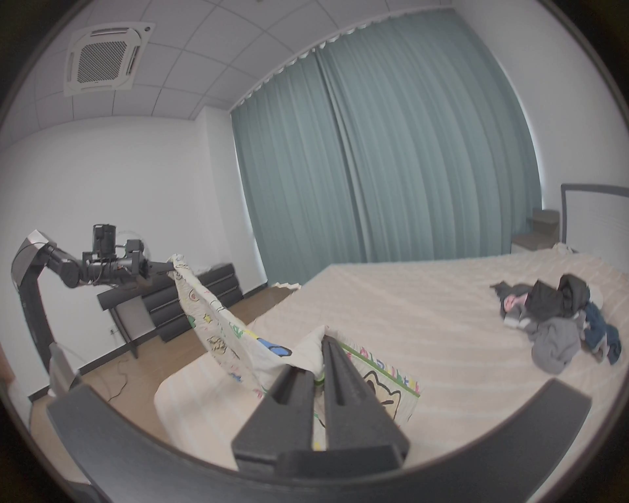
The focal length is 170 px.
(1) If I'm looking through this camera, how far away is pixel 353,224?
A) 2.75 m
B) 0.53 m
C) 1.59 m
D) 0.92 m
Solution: C
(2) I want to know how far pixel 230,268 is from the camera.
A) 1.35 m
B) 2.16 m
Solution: B
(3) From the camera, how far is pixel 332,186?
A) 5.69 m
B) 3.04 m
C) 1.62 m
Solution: C
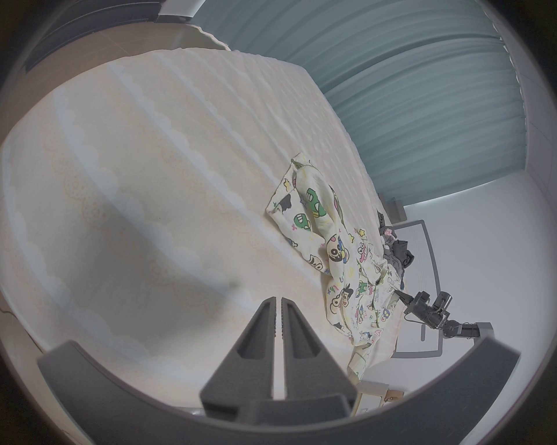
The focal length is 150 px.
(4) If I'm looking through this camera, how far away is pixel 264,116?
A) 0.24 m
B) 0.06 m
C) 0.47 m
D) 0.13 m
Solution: A
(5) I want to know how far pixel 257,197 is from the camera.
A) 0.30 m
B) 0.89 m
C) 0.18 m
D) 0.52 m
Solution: C
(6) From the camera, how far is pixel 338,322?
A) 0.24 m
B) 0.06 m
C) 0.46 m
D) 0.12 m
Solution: A
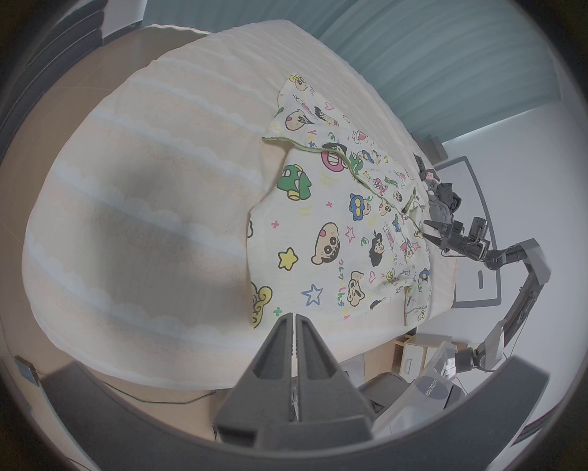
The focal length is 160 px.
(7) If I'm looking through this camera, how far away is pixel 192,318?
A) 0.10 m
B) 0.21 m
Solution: A
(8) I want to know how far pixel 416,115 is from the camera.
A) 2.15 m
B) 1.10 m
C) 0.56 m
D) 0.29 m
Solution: B
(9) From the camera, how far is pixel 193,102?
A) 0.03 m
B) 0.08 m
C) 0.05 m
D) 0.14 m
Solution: D
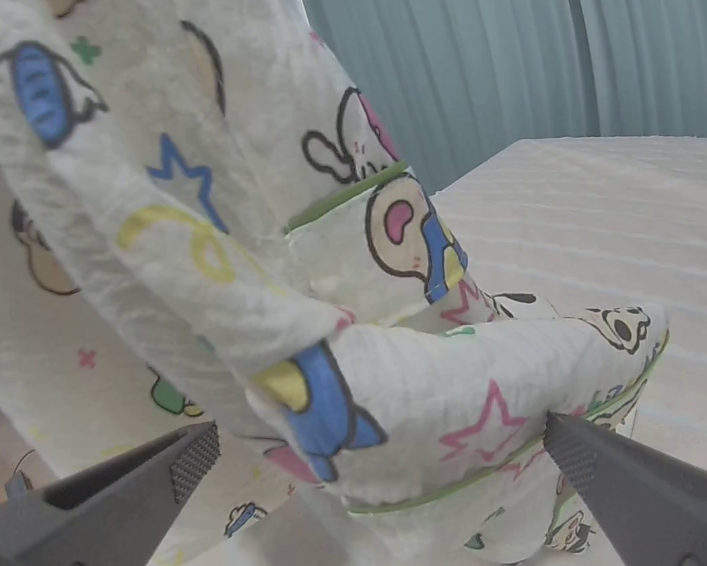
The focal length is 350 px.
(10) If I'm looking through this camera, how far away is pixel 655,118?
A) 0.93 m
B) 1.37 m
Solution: A
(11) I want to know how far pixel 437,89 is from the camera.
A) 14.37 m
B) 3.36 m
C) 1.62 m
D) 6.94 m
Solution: C
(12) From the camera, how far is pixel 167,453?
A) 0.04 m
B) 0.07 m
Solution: B
